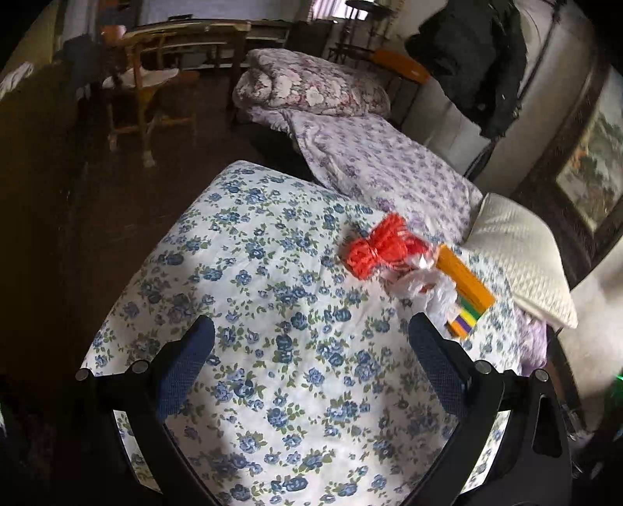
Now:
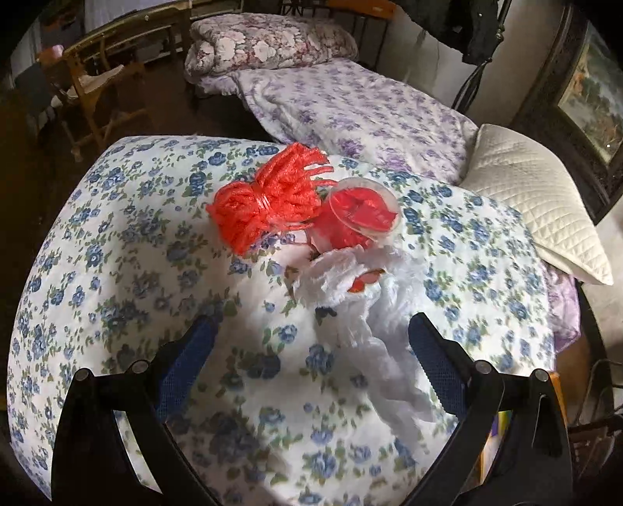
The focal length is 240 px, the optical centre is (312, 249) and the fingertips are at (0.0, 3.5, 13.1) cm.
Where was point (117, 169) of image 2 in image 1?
[257, 190]
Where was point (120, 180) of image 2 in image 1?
[263, 200]
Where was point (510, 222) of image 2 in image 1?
[495, 275]
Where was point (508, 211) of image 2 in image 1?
[494, 268]
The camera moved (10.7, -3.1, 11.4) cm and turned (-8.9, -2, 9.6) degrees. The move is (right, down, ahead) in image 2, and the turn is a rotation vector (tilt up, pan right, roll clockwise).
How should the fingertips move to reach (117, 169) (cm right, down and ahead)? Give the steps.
Match in image 1: (257, 190)
Lens distortion: too large to triangulate
Estimated depth ≈ 15.9 cm
Right of the camera ≈ -18.0 cm
Down from the camera ≈ -7.4 cm
From the fingertips = (right, down, depth) - fingertips = (-18.0, -7.4, 15.9) - (0.0, 3.5, 13.1) = (-18.0, -10.9, 2.8) cm
Between the fingers? no
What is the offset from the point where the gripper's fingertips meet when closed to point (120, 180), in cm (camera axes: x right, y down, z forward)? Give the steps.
Match in image 1: (263, 200)
Lens distortion: too large to triangulate
Estimated depth ≈ 15.4 cm
Right of the camera ≈ -16.8 cm
Down from the camera ≈ -6.0 cm
From the fingertips = (right, down, depth) - fingertips = (-16.8, -6.0, 15.4) - (0.0, 3.5, 13.1) = (-16.8, -9.5, 2.3) cm
Between the fingers? no
